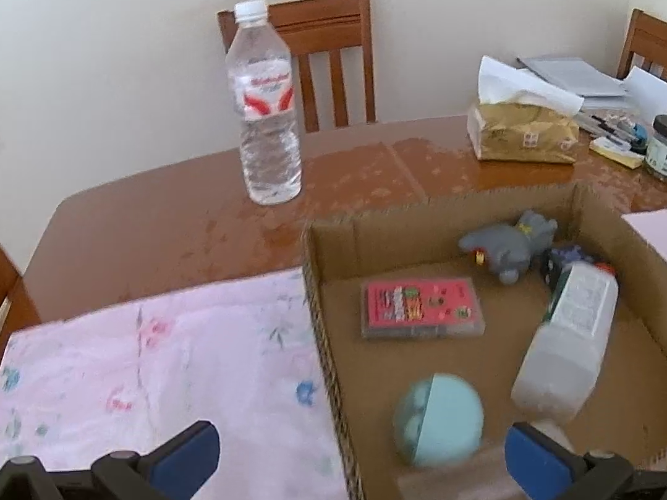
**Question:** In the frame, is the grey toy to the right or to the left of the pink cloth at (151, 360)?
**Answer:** right

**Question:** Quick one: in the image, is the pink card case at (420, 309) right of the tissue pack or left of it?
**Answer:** left

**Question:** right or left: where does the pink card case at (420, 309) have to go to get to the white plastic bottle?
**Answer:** right

